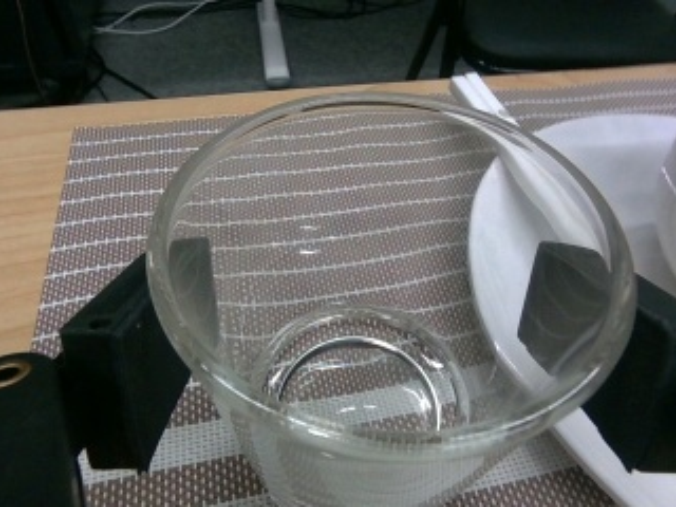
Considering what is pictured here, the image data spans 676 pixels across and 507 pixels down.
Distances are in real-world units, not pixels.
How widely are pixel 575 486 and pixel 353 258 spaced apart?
9.0 centimetres

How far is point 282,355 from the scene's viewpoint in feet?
0.440

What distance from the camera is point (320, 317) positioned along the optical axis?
0.464ft

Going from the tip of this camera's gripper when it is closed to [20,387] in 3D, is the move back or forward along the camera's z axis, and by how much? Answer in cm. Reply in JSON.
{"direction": "back", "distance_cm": 5.4}

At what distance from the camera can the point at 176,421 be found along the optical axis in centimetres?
13.5

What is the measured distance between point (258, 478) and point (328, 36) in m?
1.514

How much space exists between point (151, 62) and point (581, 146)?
1.408 m

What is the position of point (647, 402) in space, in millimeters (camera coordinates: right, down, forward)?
(48, 23, 72)

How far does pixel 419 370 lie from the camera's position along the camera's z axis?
0.133 metres

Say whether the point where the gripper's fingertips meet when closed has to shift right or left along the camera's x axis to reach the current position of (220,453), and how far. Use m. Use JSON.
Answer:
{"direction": "left", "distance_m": 0.041}

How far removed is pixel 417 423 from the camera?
122 mm

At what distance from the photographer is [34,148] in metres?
0.207

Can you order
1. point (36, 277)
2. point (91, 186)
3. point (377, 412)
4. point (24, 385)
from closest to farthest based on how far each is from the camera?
point (24, 385), point (377, 412), point (36, 277), point (91, 186)

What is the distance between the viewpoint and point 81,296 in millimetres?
159

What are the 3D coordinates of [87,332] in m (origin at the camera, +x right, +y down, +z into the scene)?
(-0.036, 0.011, 0.064)

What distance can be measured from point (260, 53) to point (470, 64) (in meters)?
0.864

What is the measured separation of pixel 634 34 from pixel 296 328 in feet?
2.749

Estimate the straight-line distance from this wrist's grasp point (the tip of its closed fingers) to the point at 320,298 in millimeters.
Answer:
31

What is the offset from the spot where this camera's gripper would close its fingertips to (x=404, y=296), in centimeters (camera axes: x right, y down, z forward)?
(1.4, 0.6, 3.0)

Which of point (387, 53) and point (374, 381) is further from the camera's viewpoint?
point (387, 53)

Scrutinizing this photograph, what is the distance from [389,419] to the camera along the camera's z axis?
0.122 meters

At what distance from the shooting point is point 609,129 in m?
0.213

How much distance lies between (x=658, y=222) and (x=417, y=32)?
1.511m

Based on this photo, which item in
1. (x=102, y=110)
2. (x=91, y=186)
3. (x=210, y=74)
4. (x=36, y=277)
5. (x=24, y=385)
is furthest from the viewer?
(x=210, y=74)

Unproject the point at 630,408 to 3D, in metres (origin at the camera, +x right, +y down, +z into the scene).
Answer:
(0.048, 0.025, 0.076)

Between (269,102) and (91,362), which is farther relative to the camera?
(269,102)
